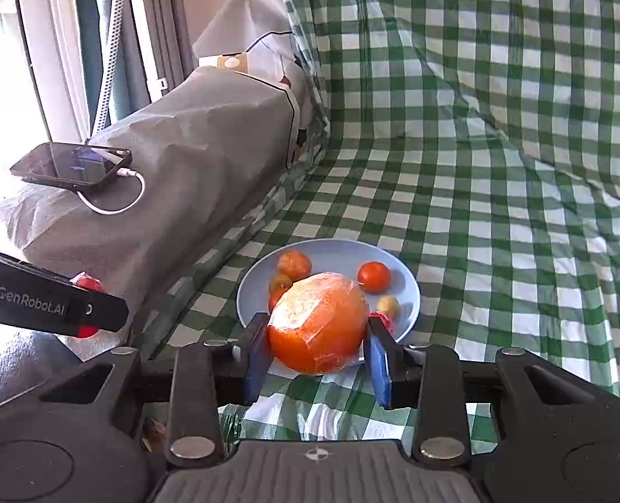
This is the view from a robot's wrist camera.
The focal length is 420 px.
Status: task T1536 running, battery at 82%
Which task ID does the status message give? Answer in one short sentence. The task ID is T1536.
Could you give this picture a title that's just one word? Gripping
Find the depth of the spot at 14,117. 96.7 cm.
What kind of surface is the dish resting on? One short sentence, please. It is resting on a green and white checked cloth.
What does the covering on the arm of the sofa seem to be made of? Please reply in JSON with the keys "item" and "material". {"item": "sofa arm covering", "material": "fabric"}
